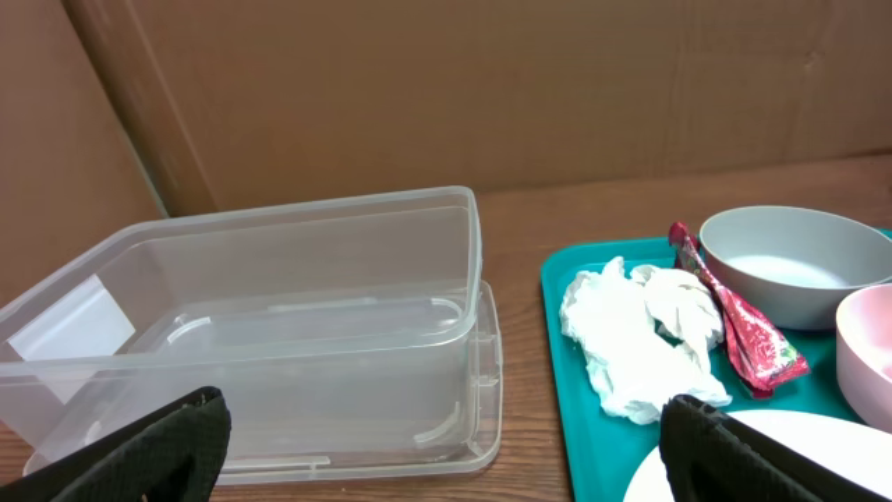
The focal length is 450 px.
In 3D, how far are the fingertips from the white tissue at column 643, row 371 in mm? No need to be exact. Format: JSON -> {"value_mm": 226}
Right or left: which way to slide the gripper toward the teal tray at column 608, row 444? Format: JSON -> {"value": "right"}
Could you estimate how far the red snack wrapper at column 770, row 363 is from the fingertips of the gripper in mm? No need to be exact. Format: JSON -> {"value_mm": 267}
How much does the wrist need to advance for the fingertips to be even with the teal tray in mm? No need to be exact. Format: JSON -> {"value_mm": 115}
